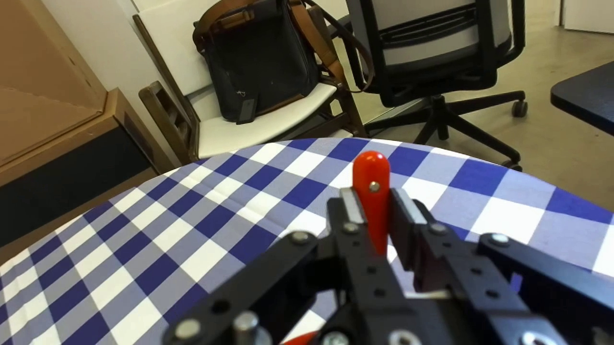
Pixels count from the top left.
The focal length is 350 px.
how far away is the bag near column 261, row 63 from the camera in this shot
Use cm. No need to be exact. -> Approximately 105 cm
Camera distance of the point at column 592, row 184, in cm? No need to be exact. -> Approximately 114 cm
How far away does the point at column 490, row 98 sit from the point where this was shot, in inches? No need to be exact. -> Approximately 58 in
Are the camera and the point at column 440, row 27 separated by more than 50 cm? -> Yes
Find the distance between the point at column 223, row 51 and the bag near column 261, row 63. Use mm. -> Approximately 141 mm
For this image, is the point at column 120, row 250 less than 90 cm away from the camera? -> Yes
